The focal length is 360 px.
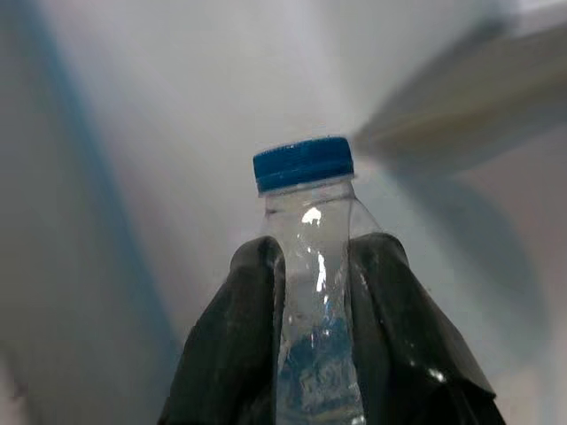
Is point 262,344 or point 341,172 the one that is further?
point 341,172

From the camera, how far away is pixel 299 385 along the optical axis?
0.311 feet

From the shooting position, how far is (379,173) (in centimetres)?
13.3

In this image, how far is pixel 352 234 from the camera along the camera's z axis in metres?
0.10

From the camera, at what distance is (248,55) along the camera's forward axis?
12.3 centimetres

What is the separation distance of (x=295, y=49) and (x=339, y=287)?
0.267ft

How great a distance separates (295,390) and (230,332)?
0.145ft

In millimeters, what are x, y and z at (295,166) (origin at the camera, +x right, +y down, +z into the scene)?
(2, -11, 92)

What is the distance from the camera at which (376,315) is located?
68mm

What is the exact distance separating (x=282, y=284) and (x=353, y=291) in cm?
1.6

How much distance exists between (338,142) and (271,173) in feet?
0.06

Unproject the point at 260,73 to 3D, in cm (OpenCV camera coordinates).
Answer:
(-0.9, -4.7, 12.4)

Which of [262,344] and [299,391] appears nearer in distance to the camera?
[262,344]

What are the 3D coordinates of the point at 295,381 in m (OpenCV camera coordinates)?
(0.002, 0.045, 0.095)

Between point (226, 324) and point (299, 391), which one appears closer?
point (226, 324)

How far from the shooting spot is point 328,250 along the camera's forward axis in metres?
0.09

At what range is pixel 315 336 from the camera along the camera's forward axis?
9.2 centimetres

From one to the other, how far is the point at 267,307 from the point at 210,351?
1.4 centimetres

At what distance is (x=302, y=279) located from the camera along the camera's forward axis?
0.306ft

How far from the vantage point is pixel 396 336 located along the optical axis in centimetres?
6.2
